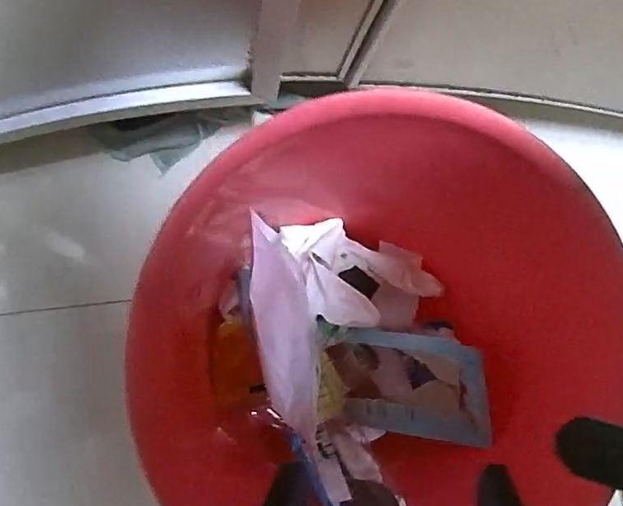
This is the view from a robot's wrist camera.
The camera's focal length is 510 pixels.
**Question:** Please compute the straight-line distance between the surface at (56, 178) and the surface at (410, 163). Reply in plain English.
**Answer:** 25.3cm

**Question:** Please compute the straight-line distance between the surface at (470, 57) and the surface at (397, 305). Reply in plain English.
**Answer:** 18.9cm

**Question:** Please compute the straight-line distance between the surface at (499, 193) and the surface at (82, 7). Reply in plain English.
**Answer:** 22.4cm

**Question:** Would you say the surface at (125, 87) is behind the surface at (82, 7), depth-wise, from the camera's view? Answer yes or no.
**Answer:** Yes

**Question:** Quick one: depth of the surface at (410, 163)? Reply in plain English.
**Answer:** Depth: 20.5cm.

